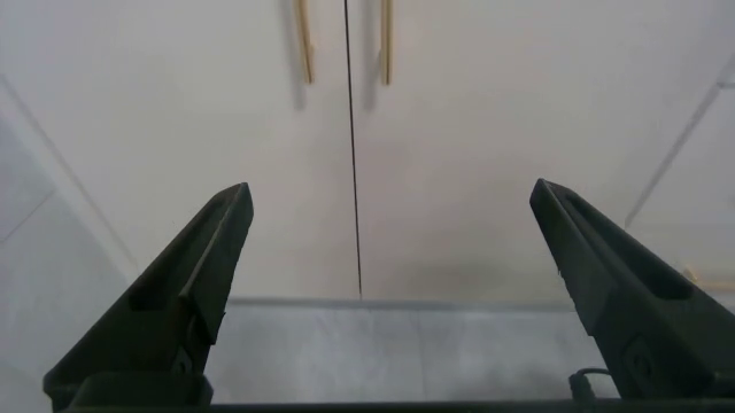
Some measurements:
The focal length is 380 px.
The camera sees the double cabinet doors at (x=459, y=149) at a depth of 46.2cm.
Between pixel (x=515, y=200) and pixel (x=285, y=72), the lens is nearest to pixel (x=285, y=72).
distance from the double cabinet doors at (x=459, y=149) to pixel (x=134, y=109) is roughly 38.8cm
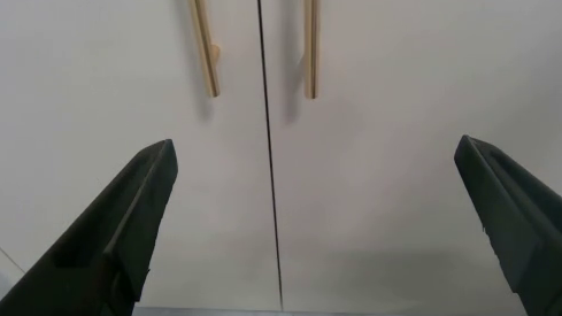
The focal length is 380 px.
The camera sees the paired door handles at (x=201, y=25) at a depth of 26.7cm.
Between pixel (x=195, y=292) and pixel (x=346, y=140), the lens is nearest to pixel (x=346, y=140).
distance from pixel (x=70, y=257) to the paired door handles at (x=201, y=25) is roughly 21.9cm
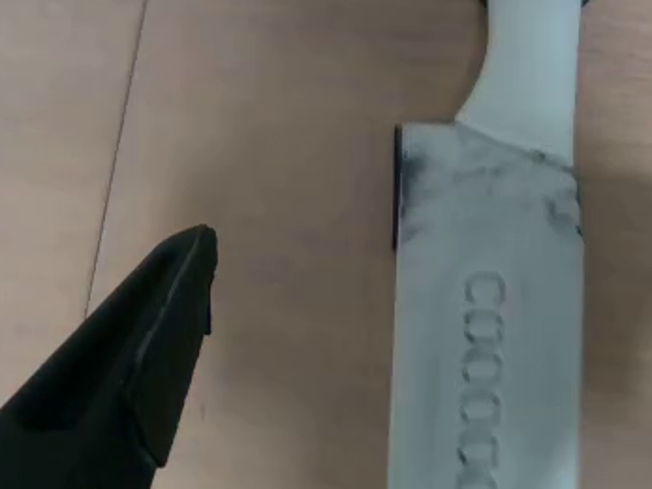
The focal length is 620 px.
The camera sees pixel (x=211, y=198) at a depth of 16.2cm.
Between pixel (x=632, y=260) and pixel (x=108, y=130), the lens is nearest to pixel (x=632, y=260).
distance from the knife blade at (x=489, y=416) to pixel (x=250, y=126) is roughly 9.4cm
